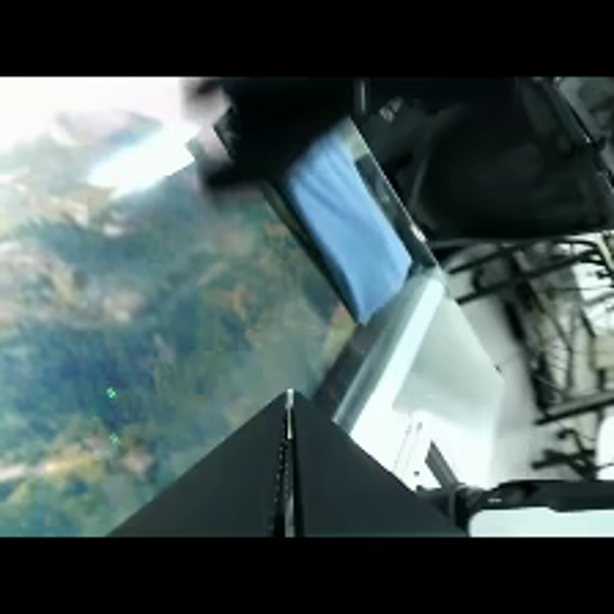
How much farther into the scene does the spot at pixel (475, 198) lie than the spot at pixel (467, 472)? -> About 0.62 meters.
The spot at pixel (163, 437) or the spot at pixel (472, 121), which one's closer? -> The spot at pixel (163, 437).
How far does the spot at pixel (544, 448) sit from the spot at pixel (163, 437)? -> About 3.23 meters.
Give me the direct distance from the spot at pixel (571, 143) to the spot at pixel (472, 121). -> About 0.22 meters.
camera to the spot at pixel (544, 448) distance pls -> About 3.43 meters.
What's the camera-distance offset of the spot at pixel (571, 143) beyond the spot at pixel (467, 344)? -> About 0.28 meters.
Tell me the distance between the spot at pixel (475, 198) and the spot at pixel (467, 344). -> About 0.57 meters.
